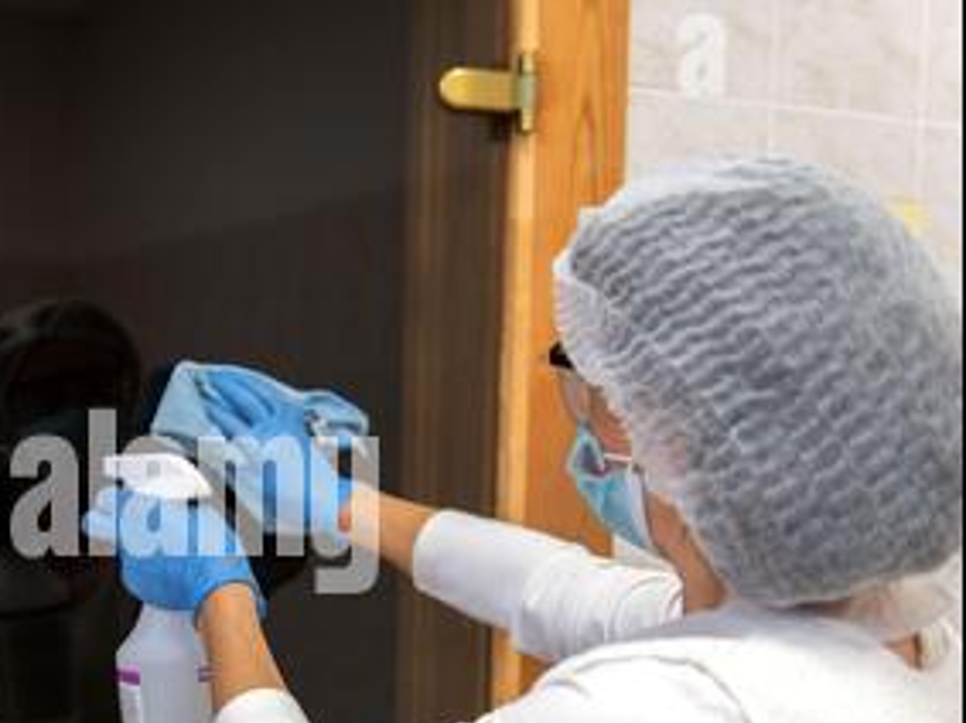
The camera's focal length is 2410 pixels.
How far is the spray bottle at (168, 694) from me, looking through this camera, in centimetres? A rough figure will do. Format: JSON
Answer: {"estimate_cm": 157}
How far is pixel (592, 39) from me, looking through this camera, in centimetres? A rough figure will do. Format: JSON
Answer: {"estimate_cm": 176}
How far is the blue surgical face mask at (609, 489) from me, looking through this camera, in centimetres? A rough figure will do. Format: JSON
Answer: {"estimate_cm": 154}
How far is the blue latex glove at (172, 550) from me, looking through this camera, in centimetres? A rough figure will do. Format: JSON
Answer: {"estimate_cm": 152}
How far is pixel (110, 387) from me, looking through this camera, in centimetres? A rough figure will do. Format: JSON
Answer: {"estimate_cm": 165}
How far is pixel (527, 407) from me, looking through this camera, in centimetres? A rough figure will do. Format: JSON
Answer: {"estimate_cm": 176}
